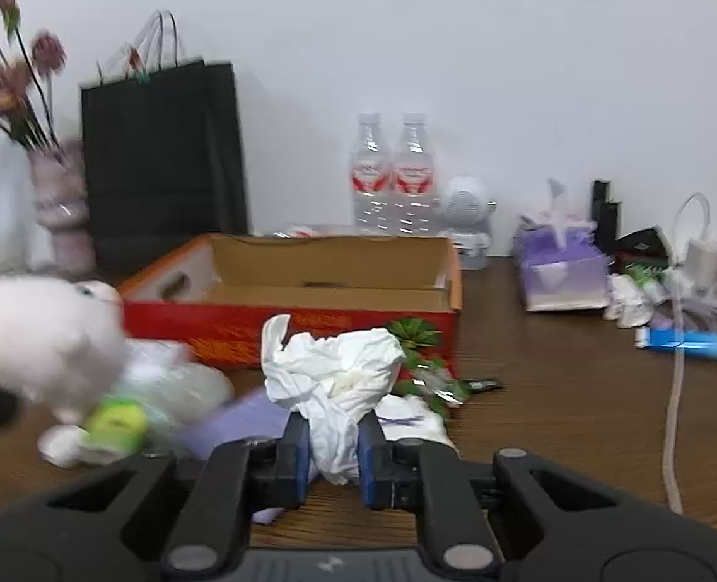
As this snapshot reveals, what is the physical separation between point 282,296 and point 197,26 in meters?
0.491

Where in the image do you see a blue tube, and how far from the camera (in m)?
(697, 343), 0.417 m

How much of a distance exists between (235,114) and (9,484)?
0.623m

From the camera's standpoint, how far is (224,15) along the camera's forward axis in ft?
2.155

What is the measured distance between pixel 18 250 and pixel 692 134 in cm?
116.9

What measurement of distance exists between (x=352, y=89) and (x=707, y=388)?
2.061 ft

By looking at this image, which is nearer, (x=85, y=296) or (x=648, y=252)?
(x=85, y=296)

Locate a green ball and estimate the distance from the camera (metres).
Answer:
[117, 422], 0.321 metres

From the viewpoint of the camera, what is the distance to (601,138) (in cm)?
65.7

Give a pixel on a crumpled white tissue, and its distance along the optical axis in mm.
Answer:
[338, 378], 138 mm

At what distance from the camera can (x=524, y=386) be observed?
15.62 inches

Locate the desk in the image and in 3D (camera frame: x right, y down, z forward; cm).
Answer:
(552, 422), at (15.8, 10.5, 34.7)

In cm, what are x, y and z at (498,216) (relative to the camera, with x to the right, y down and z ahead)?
(22.7, -12.0, 73.0)

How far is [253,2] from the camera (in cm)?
64.5

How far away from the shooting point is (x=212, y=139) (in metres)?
0.625

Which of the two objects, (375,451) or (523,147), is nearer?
(375,451)

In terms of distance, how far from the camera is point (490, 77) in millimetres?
650

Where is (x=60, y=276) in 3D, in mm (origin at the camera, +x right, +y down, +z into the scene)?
(-535, -30, 725)

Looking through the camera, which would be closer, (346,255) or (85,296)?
(85,296)

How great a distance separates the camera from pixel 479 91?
26.02 inches

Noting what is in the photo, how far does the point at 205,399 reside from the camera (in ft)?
1.088

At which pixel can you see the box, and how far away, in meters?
(332, 290), 0.616 meters
